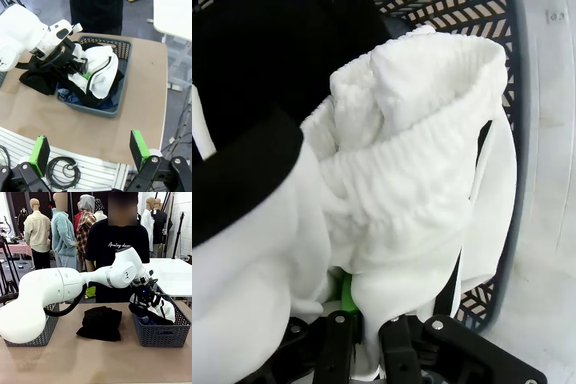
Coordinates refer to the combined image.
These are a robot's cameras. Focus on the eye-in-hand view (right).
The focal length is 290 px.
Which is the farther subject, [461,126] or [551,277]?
[551,277]

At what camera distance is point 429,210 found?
0.327 ft

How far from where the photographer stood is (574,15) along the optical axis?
0.919 metres

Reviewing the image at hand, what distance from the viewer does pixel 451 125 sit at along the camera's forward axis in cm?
9.6

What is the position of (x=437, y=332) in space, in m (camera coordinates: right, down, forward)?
(0.020, 0.051, 0.095)

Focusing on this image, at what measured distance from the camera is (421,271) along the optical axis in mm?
109

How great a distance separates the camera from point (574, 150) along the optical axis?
1.131 meters

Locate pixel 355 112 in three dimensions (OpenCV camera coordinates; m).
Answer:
(-0.010, -0.029, 0.105)

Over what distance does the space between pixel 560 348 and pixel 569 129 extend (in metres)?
1.204

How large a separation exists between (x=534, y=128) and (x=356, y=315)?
4.821ft

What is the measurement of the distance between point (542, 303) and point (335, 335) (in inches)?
66.74

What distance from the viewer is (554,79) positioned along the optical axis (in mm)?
1125

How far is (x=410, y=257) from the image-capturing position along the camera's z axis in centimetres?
10.5

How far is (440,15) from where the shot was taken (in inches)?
8.52

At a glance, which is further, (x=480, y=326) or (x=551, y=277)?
(x=551, y=277)

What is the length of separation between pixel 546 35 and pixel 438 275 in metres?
1.455

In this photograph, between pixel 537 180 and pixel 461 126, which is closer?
pixel 461 126

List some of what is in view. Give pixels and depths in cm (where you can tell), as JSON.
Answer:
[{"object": "white cloth", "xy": [408, 184], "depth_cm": 9.7}, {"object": "black edging", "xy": [208, 200]}]
